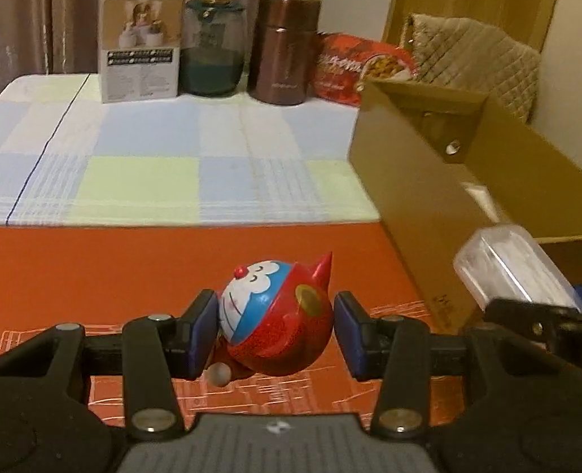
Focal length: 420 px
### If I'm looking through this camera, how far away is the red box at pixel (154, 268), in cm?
39.2

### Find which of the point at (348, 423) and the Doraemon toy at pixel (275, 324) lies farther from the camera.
Doraemon toy at pixel (275, 324)

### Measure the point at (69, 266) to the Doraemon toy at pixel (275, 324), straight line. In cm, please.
31.4

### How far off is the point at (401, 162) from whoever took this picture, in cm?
44.5

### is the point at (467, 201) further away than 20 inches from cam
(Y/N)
N

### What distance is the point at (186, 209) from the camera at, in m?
0.464

